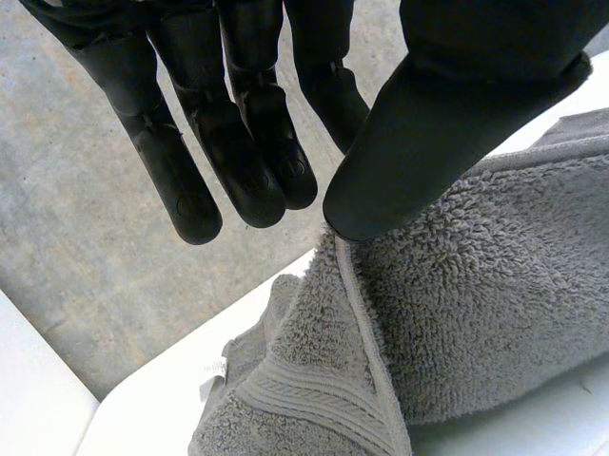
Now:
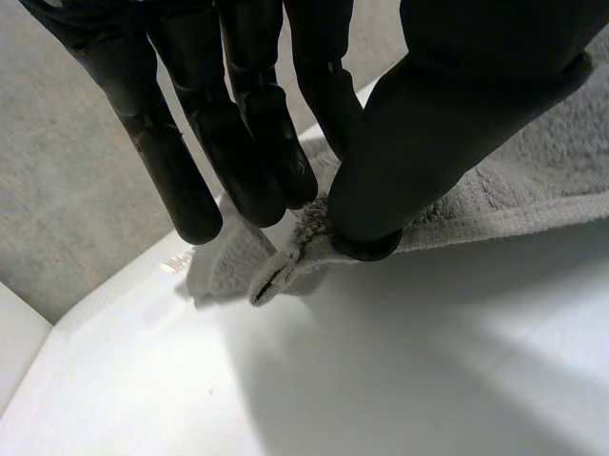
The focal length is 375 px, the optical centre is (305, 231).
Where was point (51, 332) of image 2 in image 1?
[97, 410]
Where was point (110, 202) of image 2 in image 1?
[162, 289]
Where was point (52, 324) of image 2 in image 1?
[99, 401]
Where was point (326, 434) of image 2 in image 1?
out of view
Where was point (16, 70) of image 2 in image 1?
[101, 179]
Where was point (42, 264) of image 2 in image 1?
[97, 343]
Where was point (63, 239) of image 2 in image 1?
[117, 321]
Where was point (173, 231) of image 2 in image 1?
[214, 317]
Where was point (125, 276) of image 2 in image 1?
[168, 361]
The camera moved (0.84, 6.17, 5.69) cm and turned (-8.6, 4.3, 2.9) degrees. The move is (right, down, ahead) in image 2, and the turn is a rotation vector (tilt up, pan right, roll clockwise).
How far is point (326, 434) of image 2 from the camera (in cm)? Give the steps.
Same point in image 1: out of view, so can't triangulate
Depth by eye ≈ 13.2 cm
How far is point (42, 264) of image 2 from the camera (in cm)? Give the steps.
Same point in image 1: (97, 343)
Lens distortion: small
Without the rotation = (97, 343) rotated by (8.6, -4.3, -2.9) degrees = (72, 299)
Parallax in y = 299 − 264 = 35 px
Pixels from centre = 299 − 231 = 68 px
Depth = (focal length × move down − pixels from centre × move ahead) / parallax = (375 × 6.17 − 68 × 5.69) / 35 = (2313.75 − 386.92) / 35 = 1926.83 / 35 = 55.1 cm
